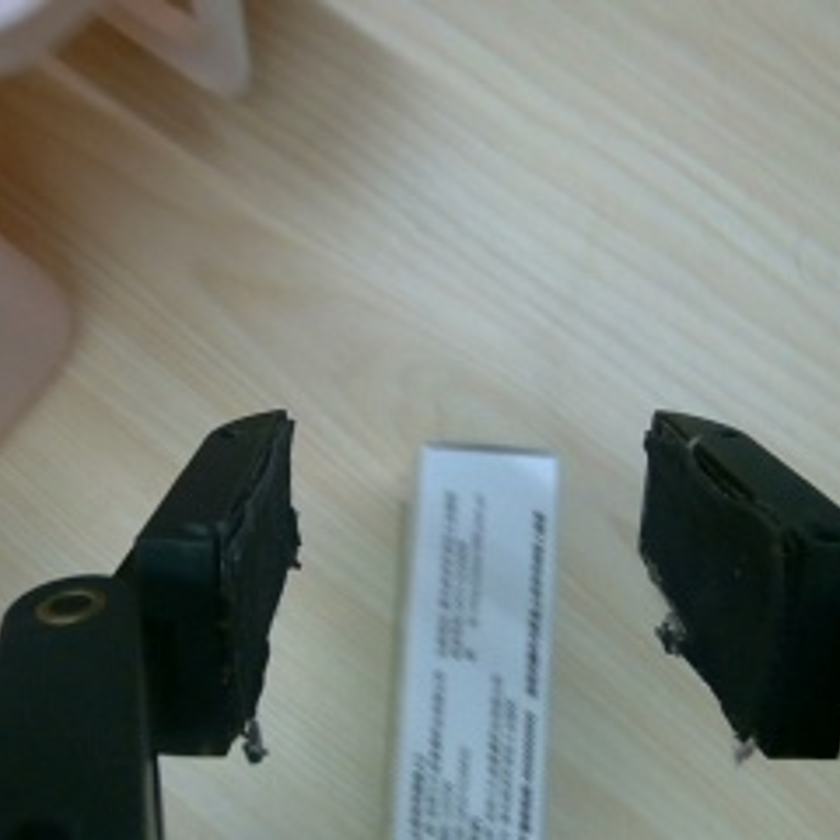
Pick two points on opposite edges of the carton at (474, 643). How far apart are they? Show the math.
Physical size ≈ 3.0 cm
Endpoints: (401, 641), (551, 646)
Size in pixels = √((551 − 401)² + (646 − 641)²) = 150 px
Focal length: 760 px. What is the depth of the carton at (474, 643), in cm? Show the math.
Depth = focal length × physical size ÷ size in pixels = 760 × 3.0 ÷ 150 = 15.2 cm
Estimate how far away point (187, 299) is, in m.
0.252
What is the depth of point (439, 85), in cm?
26.4
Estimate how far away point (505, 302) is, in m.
0.255
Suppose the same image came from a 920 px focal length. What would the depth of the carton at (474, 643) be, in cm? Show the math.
Depth = focal length × physical size ÷ size in pixels = 920 × 3.0 ÷ 150 = 18.4 cm
